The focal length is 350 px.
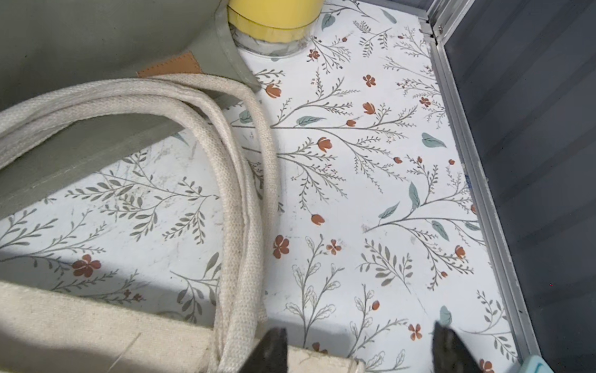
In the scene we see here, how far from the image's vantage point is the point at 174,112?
278 mm

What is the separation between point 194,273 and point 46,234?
0.10 metres

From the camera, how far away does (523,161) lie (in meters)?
0.38

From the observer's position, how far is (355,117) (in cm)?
37.4

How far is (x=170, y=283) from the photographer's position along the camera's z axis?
277 mm

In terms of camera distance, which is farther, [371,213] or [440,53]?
[440,53]

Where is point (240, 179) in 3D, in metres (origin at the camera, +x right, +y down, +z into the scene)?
(-0.039, -0.007, 0.271)

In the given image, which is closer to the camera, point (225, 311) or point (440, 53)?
point (225, 311)

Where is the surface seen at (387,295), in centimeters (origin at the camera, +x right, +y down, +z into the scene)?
(7.7, 8.5, 30.3)

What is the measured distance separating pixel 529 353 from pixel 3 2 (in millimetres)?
461

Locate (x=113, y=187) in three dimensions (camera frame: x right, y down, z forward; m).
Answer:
(-0.133, -0.002, 0.296)

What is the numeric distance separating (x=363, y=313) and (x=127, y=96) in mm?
237

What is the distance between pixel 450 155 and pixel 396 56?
0.14 m

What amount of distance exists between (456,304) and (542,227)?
0.14 metres

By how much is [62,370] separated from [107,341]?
0.072 ft

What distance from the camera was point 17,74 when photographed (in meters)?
0.26

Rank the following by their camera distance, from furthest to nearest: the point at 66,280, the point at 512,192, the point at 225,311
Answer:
the point at 512,192 > the point at 66,280 > the point at 225,311

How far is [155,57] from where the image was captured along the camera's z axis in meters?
0.33

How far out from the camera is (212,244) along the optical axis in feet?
0.96

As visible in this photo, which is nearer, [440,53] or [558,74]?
[558,74]

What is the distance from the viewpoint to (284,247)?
303mm

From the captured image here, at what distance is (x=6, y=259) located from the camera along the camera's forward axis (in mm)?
266

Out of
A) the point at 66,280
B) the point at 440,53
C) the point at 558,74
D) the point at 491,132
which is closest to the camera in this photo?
the point at 66,280
